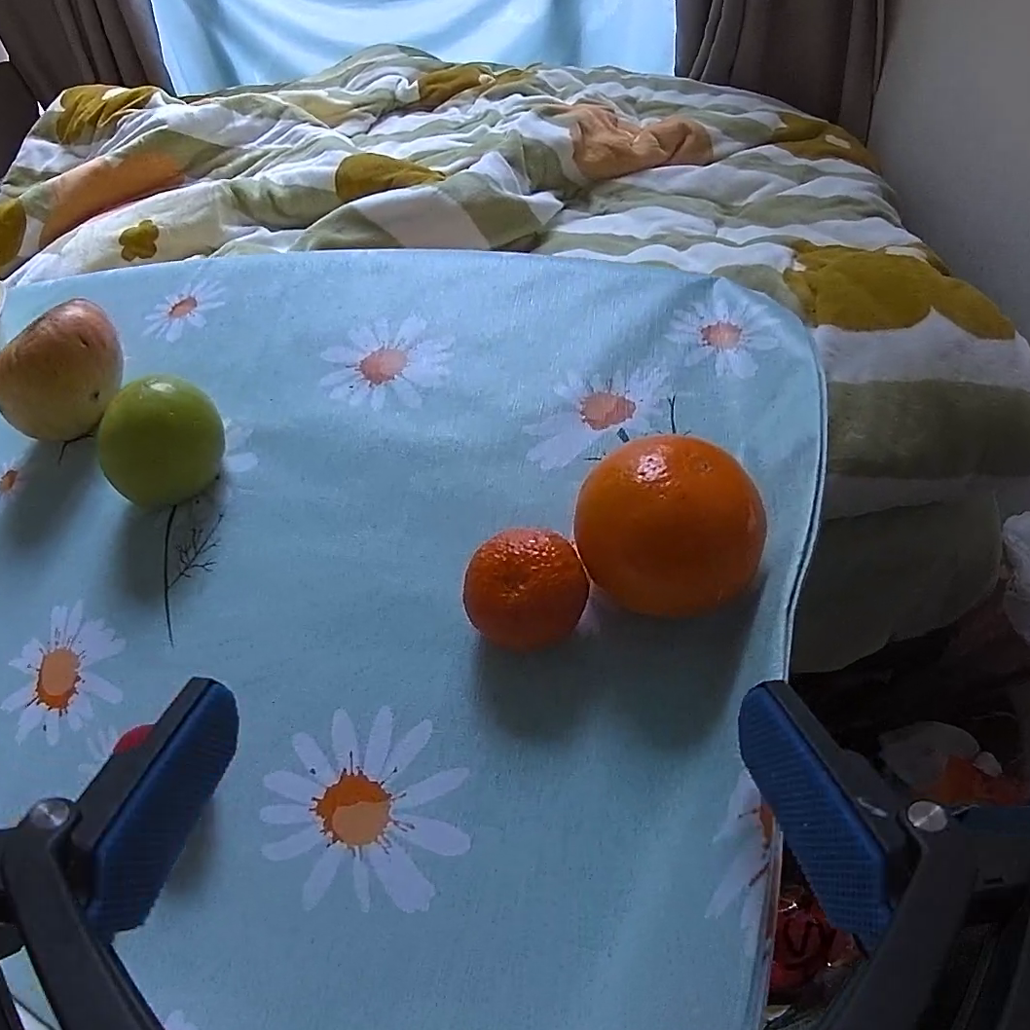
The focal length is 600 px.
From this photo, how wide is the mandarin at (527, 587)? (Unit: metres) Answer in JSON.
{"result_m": 0.04}
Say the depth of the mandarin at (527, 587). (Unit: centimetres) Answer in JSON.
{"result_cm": 17}
